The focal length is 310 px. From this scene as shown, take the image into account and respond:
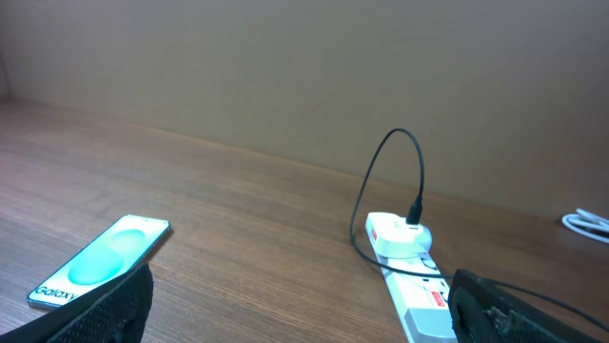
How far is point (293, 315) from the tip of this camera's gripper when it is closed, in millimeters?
240

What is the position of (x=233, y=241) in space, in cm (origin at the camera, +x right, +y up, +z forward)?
(-8.8, -9.2, 39.9)

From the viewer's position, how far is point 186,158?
1.985 ft

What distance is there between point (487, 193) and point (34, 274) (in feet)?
2.227

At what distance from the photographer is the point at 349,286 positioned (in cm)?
35.3

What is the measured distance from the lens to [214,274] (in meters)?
0.344

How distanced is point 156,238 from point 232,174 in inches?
8.49

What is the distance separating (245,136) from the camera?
26.76 inches

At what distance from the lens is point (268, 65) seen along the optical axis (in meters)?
0.605

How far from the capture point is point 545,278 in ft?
1.330

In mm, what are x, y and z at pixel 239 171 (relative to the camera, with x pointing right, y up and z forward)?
(-118, -1, 584)

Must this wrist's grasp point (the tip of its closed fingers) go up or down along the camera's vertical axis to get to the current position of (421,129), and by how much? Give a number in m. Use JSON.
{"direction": "up", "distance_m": 0.111}

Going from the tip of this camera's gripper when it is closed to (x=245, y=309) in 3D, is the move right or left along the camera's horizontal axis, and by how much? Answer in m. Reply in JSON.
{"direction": "left", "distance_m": 0.056}

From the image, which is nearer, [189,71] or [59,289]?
[59,289]

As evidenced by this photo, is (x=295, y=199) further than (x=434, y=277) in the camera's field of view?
Yes

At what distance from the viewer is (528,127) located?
515mm

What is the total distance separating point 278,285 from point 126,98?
2.079 feet

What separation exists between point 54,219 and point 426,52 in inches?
23.82

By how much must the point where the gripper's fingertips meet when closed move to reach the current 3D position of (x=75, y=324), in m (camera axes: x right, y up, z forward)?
(-0.047, 0.003, -0.031)

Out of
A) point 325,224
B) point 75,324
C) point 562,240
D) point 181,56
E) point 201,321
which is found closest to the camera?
point 75,324

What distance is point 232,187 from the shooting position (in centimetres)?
52.5

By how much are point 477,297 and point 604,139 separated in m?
0.608

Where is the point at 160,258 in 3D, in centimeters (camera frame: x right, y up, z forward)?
(-16.3, -10.2, 35.5)

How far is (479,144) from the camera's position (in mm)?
548

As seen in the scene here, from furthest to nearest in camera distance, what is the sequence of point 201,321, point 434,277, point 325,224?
point 325,224
point 434,277
point 201,321

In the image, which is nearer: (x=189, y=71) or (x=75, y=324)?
(x=75, y=324)

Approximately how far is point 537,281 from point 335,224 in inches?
10.70
